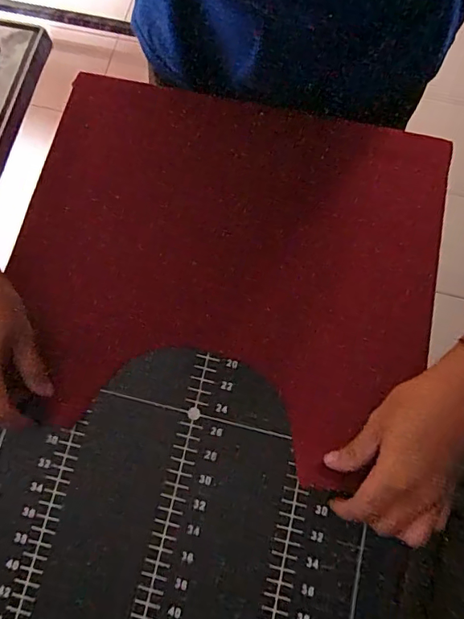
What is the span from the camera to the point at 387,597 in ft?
1.641

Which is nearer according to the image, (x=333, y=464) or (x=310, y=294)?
(x=333, y=464)

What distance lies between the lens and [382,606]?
1.640ft

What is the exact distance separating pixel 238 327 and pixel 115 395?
12.7 cm

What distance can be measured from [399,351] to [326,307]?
7.4 centimetres

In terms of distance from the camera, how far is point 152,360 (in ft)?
1.429

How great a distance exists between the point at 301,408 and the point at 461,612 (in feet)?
0.782

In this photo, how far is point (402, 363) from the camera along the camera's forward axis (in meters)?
0.419

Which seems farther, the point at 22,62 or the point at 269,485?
the point at 22,62

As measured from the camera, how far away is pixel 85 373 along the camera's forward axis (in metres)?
0.431

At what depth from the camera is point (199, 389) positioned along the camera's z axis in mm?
425

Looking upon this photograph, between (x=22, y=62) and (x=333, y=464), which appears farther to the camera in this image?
(x=22, y=62)

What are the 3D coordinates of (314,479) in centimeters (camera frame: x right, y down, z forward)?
(6.9, 13.8, 40.3)

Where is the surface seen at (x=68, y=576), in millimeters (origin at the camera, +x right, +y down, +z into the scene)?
(-134, 215, 395)

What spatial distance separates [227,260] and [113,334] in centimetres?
13.0

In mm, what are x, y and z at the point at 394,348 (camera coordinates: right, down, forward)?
(143, 32, 422)

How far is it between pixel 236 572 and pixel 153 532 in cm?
7.4

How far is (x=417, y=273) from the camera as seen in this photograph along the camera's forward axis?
0.438 m

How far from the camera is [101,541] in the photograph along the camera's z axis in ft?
1.311

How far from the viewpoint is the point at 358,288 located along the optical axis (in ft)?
1.436

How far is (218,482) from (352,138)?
0.330 meters
